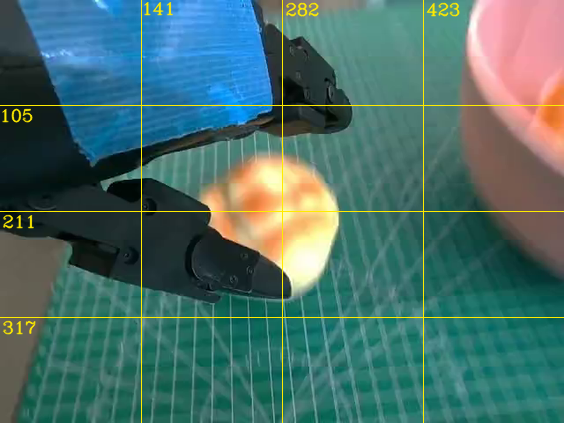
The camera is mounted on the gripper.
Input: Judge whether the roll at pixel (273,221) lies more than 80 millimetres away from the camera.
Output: yes
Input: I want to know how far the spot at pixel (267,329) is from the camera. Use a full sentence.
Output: Looking through the camera, the spot at pixel (267,329) is about 179 millimetres away.
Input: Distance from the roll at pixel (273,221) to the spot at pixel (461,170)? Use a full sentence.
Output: In the real scene, the spot at pixel (461,170) and the roll at pixel (273,221) are separated by 142 millimetres, point to point.
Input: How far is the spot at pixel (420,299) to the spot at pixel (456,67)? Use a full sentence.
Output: The 3D distance between the spot at pixel (420,299) and the spot at pixel (456,67) comes to 203 millimetres.
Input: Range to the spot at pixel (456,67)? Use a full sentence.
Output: The depth of the spot at pixel (456,67) is 279 millimetres.
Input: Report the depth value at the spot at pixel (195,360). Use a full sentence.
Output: The depth of the spot at pixel (195,360) is 174 millimetres.
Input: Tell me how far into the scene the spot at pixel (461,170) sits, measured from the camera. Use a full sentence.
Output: The distance between the lens and the spot at pixel (461,170) is 224 millimetres.
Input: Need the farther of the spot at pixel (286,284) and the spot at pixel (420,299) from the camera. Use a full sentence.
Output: As for the spot at pixel (286,284) and the spot at pixel (420,299), the farther away is the spot at pixel (420,299).
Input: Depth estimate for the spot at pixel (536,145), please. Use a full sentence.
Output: The z-distance from the camera to the spot at pixel (536,145) is 111 millimetres.
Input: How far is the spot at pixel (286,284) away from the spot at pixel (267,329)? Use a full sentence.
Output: The actual distance between the spot at pixel (286,284) and the spot at pixel (267,329) is close to 67 millimetres.
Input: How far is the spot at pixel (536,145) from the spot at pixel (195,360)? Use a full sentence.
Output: As the crow flies, the spot at pixel (536,145) to the spot at pixel (195,360) is 171 millimetres.
